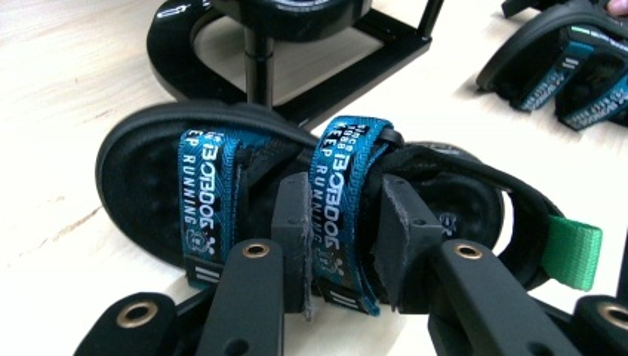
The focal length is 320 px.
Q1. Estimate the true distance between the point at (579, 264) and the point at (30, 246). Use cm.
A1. 25.0 cm.

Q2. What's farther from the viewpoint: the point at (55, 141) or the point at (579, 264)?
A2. The point at (55, 141).

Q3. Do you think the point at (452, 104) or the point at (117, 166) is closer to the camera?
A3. The point at (117, 166).

